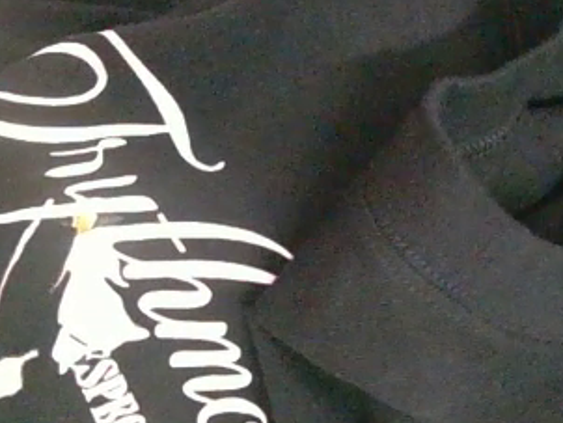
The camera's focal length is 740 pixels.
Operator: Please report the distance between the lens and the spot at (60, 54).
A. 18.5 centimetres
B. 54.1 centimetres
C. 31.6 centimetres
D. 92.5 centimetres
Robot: A.
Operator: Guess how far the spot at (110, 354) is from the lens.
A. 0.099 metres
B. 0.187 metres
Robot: B.
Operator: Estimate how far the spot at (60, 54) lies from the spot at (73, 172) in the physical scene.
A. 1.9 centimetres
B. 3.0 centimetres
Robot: B.
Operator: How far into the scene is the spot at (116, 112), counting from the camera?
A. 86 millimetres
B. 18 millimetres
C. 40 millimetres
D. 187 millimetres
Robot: D.
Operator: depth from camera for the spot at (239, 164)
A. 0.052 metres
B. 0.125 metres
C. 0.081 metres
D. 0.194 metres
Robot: D.
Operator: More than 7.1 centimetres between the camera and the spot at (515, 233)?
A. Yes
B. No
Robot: A.
